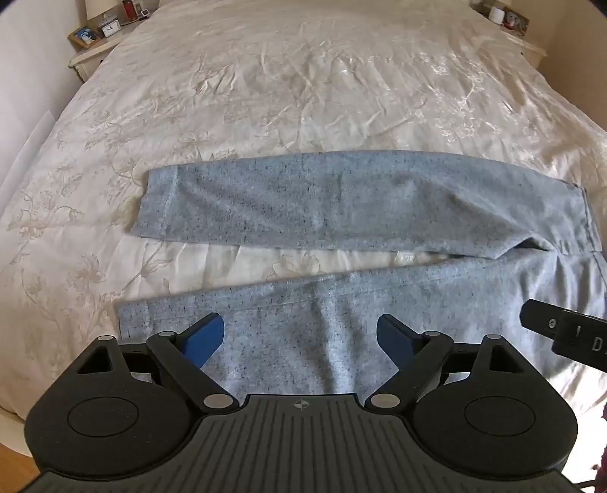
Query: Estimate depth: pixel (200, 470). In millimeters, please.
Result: 40 millimeters
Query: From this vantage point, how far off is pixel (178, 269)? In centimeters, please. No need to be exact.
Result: 34 centimeters
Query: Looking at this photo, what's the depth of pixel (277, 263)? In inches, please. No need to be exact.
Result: 13 inches
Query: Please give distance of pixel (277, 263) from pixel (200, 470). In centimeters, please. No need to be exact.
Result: 30 centimeters
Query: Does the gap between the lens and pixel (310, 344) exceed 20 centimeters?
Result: yes
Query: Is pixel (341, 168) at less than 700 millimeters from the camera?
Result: yes
